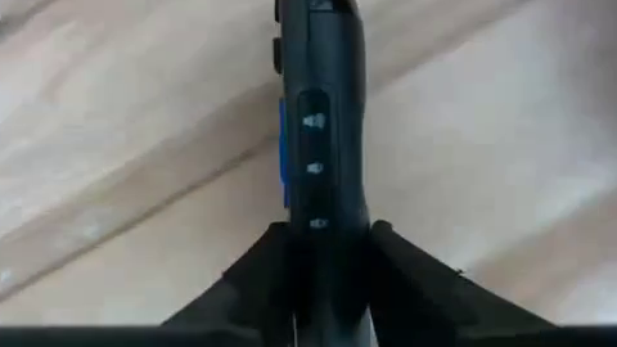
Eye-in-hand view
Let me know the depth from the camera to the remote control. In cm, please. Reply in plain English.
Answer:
From the viewpoint of this photo, the remote control is 9.2 cm away.
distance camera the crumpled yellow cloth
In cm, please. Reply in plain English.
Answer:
I can't tell, because I don't see any crumpled yellow cloth.
